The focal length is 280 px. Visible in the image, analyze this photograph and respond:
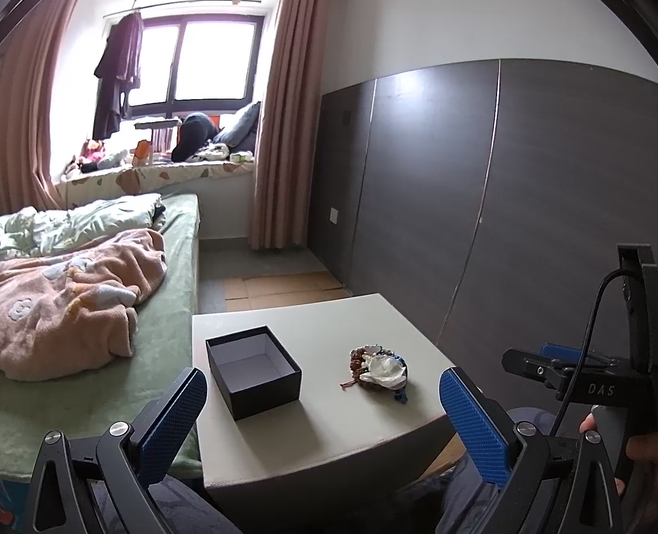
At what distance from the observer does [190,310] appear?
552 mm

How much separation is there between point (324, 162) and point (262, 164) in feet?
1.355

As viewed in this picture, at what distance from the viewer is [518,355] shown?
16.1cm

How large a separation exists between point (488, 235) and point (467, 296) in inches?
8.37

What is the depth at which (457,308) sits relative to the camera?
86.9 cm

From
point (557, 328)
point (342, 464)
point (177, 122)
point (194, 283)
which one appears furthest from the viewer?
point (177, 122)

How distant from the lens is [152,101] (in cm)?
196.3

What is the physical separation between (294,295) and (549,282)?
122.1 centimetres

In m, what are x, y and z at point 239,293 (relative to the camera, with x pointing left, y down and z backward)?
(0.485, 0.139, -1.462)

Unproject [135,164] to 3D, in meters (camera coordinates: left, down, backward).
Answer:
(1.353, -0.762, -1.530)

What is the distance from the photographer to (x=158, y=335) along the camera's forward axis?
437 mm

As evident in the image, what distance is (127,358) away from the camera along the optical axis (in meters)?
0.364

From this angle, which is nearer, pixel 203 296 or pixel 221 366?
pixel 221 366

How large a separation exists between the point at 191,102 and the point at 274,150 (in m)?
1.390

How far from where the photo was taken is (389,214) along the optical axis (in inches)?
47.58

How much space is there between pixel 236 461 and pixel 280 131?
179.2 centimetres

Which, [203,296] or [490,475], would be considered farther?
[203,296]

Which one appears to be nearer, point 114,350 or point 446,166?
point 114,350

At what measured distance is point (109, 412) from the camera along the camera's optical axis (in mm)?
264

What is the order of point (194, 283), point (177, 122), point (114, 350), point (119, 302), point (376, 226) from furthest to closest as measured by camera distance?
point (177, 122), point (376, 226), point (194, 283), point (119, 302), point (114, 350)

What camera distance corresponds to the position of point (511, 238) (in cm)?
66.2

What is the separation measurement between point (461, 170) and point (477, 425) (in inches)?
35.84

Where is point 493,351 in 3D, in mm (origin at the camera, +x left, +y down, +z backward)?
(-509, 250, -721)
